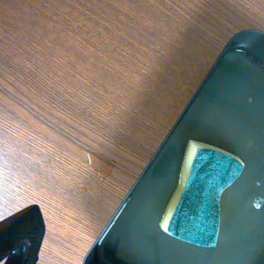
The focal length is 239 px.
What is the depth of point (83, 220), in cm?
24.0
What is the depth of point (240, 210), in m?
0.25
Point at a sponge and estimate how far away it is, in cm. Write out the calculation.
Location: (204, 192)
Endpoints: (185, 241), (218, 148)
Apparent size = sqrt((218 - 185)^2 + (241 - 148)^2) = 99 px
Real size: about 9.1 cm
Depth = focal length * real size / apparent size = 239 * 9.1 / 99 = 22.0 cm
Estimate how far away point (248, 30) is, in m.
0.21
